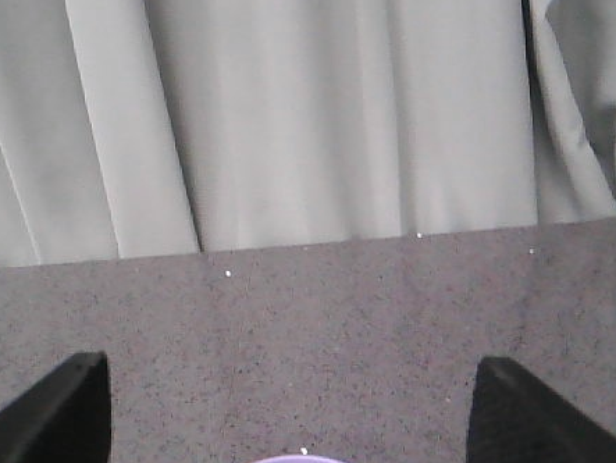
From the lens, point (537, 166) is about 741 millimeters away.
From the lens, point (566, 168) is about 735 millimeters away.
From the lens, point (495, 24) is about 658 millimeters away.
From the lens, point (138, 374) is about 599 millimeters away.
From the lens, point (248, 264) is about 742 millimeters away.
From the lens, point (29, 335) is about 667 millimeters away.
